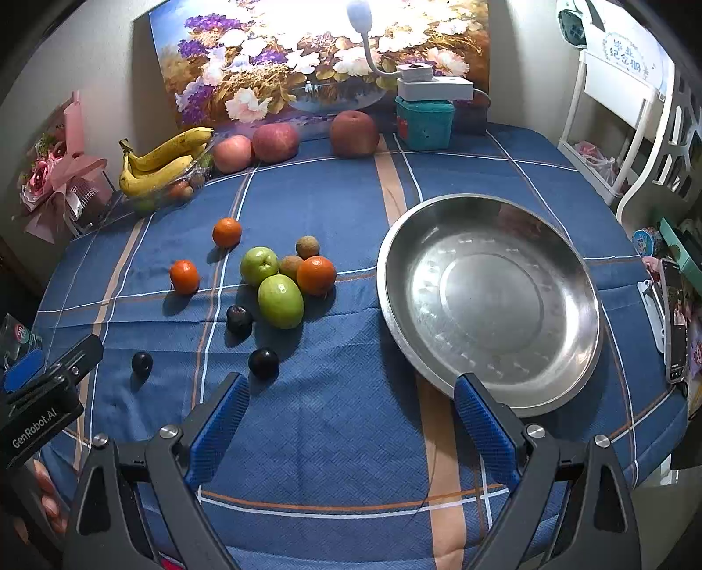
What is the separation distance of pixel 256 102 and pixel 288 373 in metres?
0.45

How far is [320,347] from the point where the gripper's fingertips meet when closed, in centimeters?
10.5

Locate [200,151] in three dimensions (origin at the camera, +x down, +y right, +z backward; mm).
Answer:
(-262, -262, -363)

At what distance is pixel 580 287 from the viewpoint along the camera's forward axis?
210 millimetres

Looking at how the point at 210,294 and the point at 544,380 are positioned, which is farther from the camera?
the point at 210,294

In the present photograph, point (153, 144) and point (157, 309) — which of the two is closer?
point (157, 309)

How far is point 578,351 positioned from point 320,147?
47.1 cm

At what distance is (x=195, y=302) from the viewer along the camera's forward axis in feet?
0.88

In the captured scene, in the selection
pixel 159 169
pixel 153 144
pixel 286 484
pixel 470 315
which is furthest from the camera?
pixel 153 144

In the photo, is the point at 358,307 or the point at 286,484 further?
the point at 358,307

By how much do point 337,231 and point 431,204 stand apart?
4.24 inches

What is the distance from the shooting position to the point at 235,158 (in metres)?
0.37

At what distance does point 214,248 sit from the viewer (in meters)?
0.31

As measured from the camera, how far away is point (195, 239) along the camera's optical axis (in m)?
0.32

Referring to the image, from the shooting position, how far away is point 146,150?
409 millimetres

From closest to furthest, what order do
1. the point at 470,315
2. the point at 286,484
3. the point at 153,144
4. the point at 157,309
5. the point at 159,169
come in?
1. the point at 286,484
2. the point at 470,315
3. the point at 157,309
4. the point at 159,169
5. the point at 153,144

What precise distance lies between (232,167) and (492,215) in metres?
0.40

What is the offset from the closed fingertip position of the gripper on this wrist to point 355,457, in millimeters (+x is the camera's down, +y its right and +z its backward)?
(83, 3, -52)

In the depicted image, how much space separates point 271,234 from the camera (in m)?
0.31

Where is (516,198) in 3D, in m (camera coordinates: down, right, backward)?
(-0.145, 0.235, -0.308)

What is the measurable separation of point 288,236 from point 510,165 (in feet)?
1.23

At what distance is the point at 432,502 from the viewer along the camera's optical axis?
15.6cm

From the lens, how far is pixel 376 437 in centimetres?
18.8

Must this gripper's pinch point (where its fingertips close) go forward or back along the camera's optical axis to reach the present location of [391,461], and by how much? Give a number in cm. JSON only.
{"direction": "forward", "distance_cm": 4.8}

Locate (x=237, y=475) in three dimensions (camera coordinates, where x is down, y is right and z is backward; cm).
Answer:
(14.5, -9.4, -17.6)

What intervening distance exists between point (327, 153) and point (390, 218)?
0.20m

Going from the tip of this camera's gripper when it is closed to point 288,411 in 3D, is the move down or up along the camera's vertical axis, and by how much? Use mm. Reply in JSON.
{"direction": "down", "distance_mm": 54}
